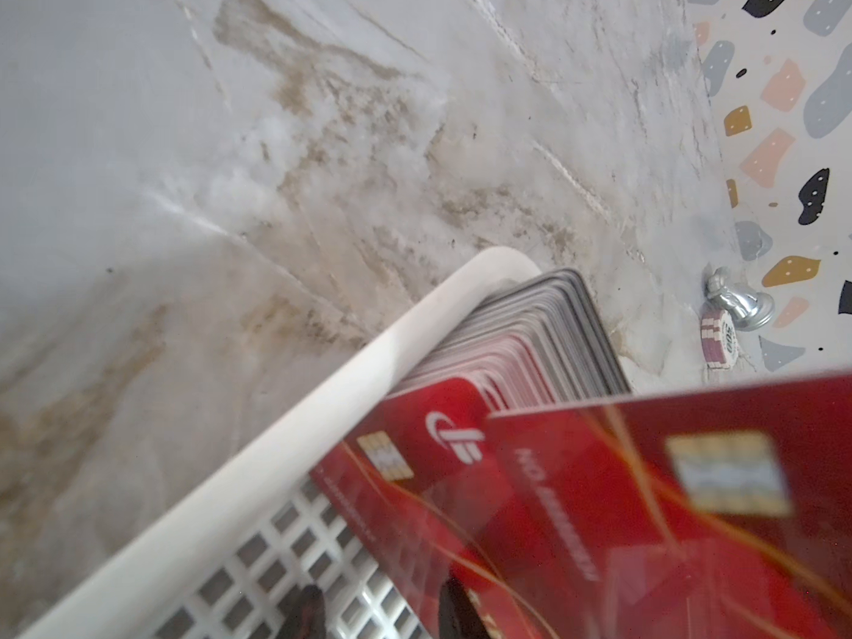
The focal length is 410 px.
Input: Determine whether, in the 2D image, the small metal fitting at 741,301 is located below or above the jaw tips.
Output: Above.
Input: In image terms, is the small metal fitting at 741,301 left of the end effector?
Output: No.
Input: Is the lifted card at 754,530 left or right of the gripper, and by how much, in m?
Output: 0.043 metres right.
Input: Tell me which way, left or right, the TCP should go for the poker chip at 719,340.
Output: Right.
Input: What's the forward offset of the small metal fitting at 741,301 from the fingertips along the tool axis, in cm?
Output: Roughly 22.2 centimetres.
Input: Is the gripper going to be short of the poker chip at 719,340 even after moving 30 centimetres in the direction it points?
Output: No.
